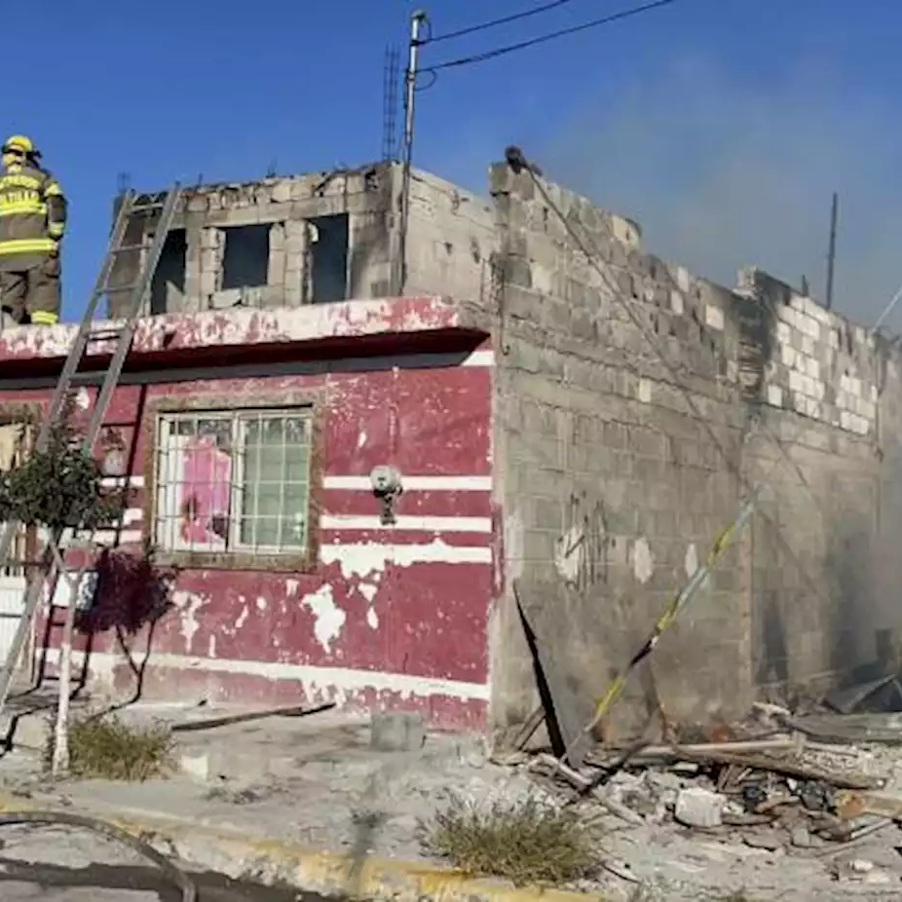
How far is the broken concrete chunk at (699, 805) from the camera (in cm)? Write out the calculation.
Edges: (673, 807), (724, 807)
Physical size ≈ 32.6 cm
Size in pixels = 724 - 673 = 51 px
Focal length ≈ 1350 px
Depth = focal length * physical size / size in pixels = 1350 * 32.6 / 51 = 862.9 cm
